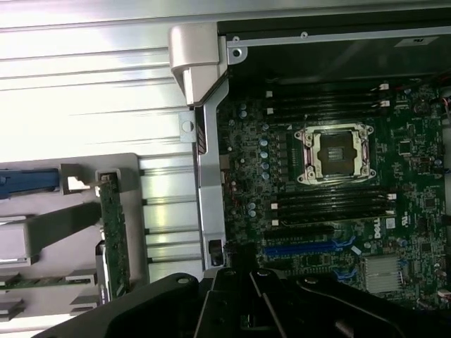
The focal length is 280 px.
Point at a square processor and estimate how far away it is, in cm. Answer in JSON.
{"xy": [335, 149], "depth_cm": 34.9}
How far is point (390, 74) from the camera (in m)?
0.339
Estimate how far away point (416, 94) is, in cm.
35.1
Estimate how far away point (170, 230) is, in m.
0.369
